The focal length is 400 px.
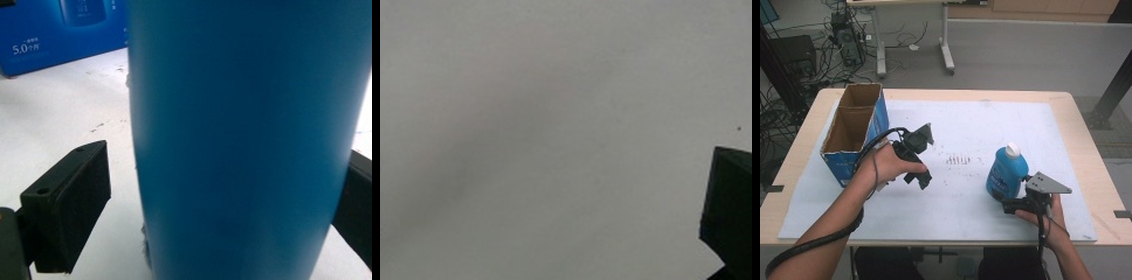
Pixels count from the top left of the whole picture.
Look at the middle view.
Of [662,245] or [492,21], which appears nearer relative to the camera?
[492,21]

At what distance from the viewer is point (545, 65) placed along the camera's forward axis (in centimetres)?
17.9

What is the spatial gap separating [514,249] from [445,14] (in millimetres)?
113

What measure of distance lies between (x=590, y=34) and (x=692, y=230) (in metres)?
0.108

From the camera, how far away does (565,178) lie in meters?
0.191

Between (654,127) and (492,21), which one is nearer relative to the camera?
(492,21)

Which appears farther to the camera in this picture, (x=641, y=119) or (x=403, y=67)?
(x=641, y=119)

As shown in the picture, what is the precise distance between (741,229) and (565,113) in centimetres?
10.7

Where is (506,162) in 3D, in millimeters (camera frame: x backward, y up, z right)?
(-183, -10, -28)

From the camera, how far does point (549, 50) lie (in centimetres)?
17.8

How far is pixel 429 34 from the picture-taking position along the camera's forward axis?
165 mm

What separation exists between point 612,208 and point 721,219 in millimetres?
105

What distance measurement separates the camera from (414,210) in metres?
0.178

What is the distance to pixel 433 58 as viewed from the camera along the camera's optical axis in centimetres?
16.7

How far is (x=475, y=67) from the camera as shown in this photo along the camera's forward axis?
0.565 feet

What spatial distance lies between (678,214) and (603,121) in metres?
0.060

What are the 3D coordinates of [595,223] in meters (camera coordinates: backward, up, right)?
(-0.198, -0.040, 0.013)

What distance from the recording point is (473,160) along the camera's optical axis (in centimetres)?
18.0

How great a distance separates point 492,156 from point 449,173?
0.069 feet

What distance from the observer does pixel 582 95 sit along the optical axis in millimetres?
185

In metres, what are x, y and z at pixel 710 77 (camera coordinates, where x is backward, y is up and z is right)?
(-0.196, 0.029, 0.064)
